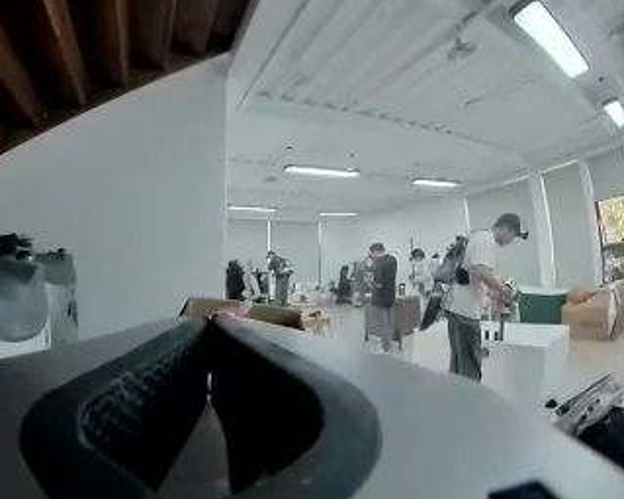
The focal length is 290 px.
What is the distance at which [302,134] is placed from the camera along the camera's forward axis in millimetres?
3273

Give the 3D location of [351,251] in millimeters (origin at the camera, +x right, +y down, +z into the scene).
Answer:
(577, 33, 4633)

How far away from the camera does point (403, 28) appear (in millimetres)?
1799

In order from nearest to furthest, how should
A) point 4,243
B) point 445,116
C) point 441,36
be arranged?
point 4,243
point 441,36
point 445,116

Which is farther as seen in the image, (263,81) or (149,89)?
(263,81)

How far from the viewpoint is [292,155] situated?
3.840 meters

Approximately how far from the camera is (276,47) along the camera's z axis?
1.565m

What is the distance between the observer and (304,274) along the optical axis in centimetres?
426.3

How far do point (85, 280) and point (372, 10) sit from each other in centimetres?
247.5

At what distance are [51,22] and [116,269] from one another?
4.420 ft

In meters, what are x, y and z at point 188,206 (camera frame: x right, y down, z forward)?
(-0.743, -0.245, 1.701)

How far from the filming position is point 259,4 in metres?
1.183

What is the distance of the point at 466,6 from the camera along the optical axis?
1.427 metres

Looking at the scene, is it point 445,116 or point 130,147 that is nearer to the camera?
point 130,147

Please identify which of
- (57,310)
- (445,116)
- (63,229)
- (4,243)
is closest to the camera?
(4,243)

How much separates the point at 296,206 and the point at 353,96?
180.0 centimetres

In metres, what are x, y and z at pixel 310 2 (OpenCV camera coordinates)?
(0.080, -1.246, 1.231)

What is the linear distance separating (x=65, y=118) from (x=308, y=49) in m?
1.776

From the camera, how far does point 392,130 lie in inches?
134.75

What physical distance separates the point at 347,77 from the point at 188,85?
1.418 m

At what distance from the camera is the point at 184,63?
4.908 feet

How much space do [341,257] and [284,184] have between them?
1.353m

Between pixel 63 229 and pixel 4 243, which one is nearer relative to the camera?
pixel 4 243
